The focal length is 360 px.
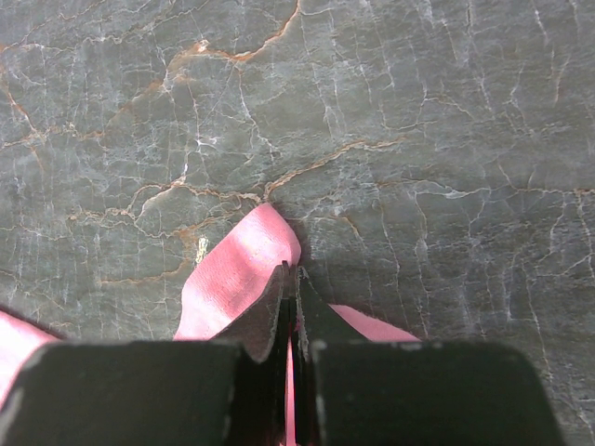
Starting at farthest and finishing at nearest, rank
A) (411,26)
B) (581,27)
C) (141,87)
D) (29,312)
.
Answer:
(29,312) > (141,87) > (411,26) > (581,27)

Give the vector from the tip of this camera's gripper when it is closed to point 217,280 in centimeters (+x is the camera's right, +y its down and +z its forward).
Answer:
(-3.3, 0.4, 1.2)

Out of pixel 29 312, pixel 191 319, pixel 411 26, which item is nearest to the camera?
pixel 411 26

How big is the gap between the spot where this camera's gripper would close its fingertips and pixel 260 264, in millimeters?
15

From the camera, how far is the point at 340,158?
0.482ft

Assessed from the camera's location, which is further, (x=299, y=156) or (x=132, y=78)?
(x=132, y=78)

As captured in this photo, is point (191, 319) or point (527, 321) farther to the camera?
point (191, 319)

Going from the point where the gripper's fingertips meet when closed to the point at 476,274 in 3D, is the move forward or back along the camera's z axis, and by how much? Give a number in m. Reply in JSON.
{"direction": "back", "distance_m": 0.022}

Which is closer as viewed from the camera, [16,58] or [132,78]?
[132,78]

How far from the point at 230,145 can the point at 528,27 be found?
0.122 meters

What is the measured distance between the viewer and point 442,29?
0.131 meters

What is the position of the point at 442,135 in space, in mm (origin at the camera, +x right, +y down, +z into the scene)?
(53, -32, 131)

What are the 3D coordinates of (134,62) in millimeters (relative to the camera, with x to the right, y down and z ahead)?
(-87, -87, 194)

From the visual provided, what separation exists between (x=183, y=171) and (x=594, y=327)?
17.4cm

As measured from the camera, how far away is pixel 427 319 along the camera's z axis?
0.133 m

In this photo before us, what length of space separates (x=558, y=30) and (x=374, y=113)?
63 millimetres

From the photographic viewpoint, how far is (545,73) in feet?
0.388

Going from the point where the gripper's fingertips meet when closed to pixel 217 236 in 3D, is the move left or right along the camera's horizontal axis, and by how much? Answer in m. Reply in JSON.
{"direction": "left", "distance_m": 0.035}

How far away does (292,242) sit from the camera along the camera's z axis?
0.152m

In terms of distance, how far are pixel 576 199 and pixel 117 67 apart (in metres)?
0.221

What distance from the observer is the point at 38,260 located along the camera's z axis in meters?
0.228

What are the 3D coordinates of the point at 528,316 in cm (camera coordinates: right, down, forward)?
(7.8, 3.1, 12.0)

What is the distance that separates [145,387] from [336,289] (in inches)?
4.73

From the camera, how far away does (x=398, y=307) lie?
138mm

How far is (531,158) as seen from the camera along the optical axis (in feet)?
0.393

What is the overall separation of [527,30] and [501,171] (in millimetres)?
48

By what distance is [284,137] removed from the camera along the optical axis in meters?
0.157
